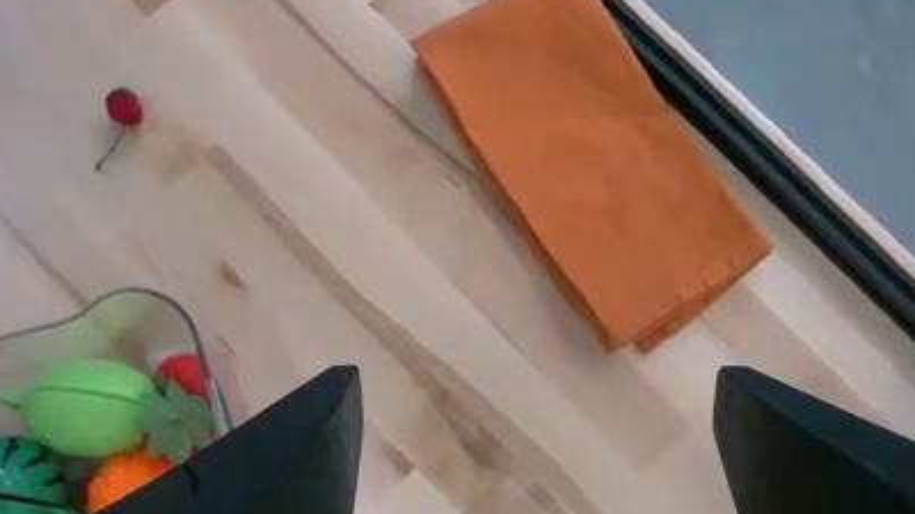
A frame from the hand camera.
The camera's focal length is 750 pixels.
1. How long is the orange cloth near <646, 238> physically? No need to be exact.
Approximately 9 inches.
